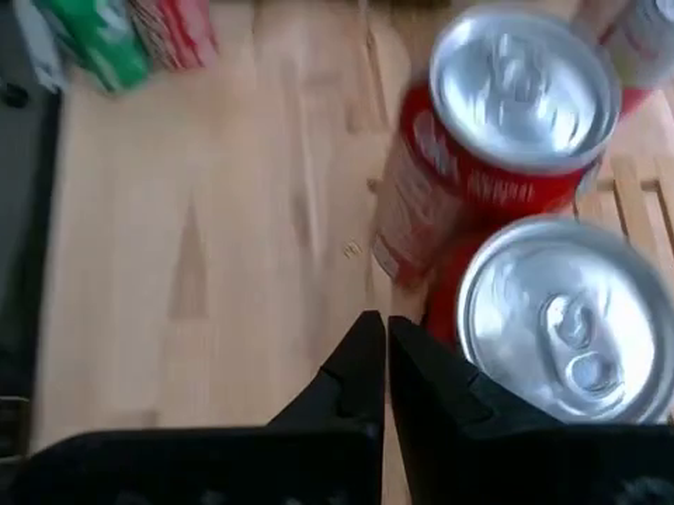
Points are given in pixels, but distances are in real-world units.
The distance from point column 530, row 211 to point column 193, row 403 is 32.2 centimetres.
The distance from point column 437, row 128 to point column 162, row 289 is 33.0 centimetres.
The distance from point column 441, row 54 to point column 362, row 197 is 30.3 centimetres.
Seen from the camera, point column 603, row 135 lies at a depth of 11.8 centimetres.
From the lens, point column 441, row 54 is about 12.3 centimetres away.
In this image, the depth of point column 162, row 289 is roughly 39.1 centimetres.
